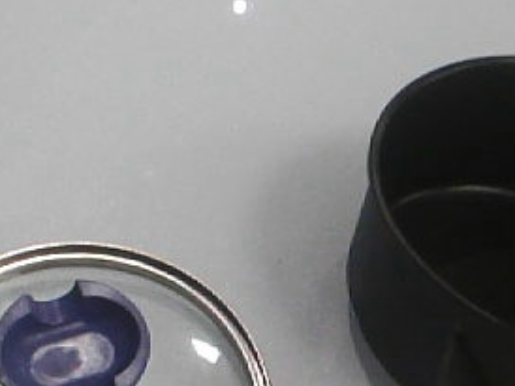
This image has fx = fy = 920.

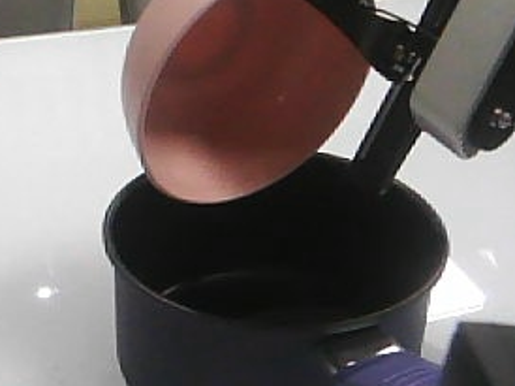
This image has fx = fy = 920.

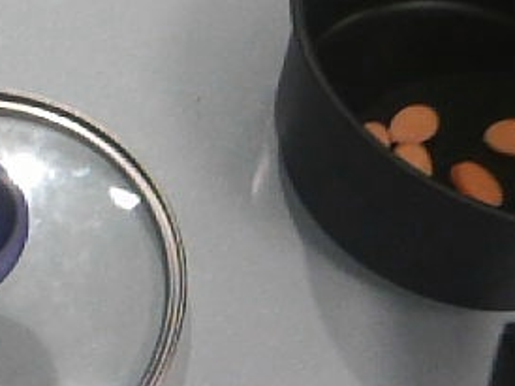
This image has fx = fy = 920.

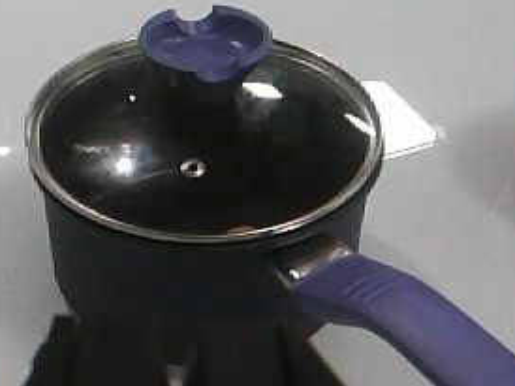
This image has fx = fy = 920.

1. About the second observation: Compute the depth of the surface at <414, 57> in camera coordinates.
That's 383mm.
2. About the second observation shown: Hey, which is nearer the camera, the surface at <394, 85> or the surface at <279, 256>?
The surface at <394, 85>, it seems.
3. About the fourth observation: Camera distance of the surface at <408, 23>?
The surface at <408, 23> sits about 705mm away.
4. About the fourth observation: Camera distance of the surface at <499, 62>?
Looks like 660mm.
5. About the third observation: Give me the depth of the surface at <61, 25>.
It's about 404mm away.
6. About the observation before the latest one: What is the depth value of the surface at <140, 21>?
About 410mm from the camera.
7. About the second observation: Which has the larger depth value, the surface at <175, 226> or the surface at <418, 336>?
That's the surface at <175, 226>.
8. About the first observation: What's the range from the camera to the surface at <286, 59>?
569mm or so.
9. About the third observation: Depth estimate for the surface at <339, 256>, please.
About 368mm.
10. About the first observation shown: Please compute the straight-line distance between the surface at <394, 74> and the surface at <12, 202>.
245mm
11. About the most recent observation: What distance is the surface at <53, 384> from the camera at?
Roughly 96mm.
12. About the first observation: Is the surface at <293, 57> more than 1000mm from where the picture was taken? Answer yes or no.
no
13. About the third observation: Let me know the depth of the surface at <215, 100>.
About 395mm from the camera.
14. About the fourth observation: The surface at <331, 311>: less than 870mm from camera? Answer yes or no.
yes
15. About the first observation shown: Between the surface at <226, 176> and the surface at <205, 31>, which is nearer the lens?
The nearer one is the surface at <226, 176>.
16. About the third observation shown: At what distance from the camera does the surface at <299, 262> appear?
Approximately 364mm.
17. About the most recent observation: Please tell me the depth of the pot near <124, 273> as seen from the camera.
Roughly 407mm from the viewpoint.
